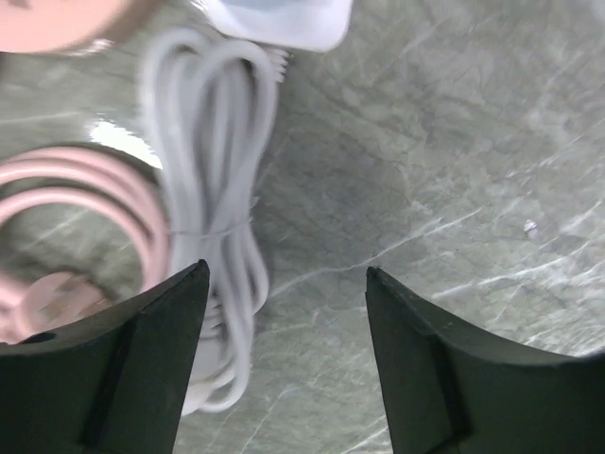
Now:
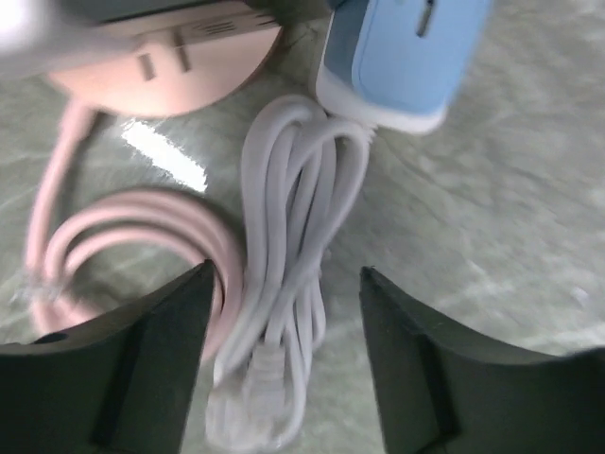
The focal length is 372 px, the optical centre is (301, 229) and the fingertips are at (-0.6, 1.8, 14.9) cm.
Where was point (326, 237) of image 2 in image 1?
[248, 177]
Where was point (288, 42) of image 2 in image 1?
out of view
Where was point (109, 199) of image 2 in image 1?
[19, 158]
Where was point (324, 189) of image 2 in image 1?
[238, 125]
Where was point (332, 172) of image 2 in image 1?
[244, 107]
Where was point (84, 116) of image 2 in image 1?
out of view
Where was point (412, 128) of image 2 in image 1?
[317, 44]
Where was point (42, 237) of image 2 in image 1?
out of view
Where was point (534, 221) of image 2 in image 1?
[473, 151]
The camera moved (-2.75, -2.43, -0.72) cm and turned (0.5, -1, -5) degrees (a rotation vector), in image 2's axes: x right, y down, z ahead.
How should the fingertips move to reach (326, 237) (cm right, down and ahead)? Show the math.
Same point in image 1: (248, 177)
Lens distortion: small
Corrected for the turn = (248, 177) rotated by (-0.5, 1, 5) degrees = (259, 176)
Disparity in x = 259 - 326 = -67 px
Pixels from centre = 259 - 301 = -42 px
Depth = (focal length * move right - pixels from centre * move ahead) / disparity = (372 * (-2.75) - (-42) * (-0.72)) / (-67) = (-1023 - 30.24) / (-67) = -1053.24 / (-67) = 15.7 cm
Right of the camera = (x - centre x) * depth / focal length = (326 - 301) * 15.7 / 372 = 1.1 cm
Down from the camera = (y - centre y) * depth / focal length = (237 - 229) * 15.7 / 372 = 0.3 cm
Offset = (right, down, depth) - fingertips = (1.1, 0.3, 15.7) - (-0.6, 1.8, 14.9) = (1.7, -1.5, 0.8) cm
Is that point where the fingertips would close? no
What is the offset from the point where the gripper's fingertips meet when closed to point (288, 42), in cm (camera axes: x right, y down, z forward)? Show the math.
Same point in image 1: out of view, so can't triangulate
Depth: about 14.4 cm
Right of the camera = (x - centre x) * depth / focal length = (288 - 301) * 14.4 / 372 = -0.5 cm
Down from the camera = (y - centre y) * depth / focal length = (42 - 229) * 14.4 / 372 = -7.2 cm
Offset = (right, down, depth) - fingertips = (-0.5, -7.2, 14.4) - (-0.6, 1.8, 14.9) = (0.1, -9.0, -0.5) cm
Is that point where the fingertips would close? no
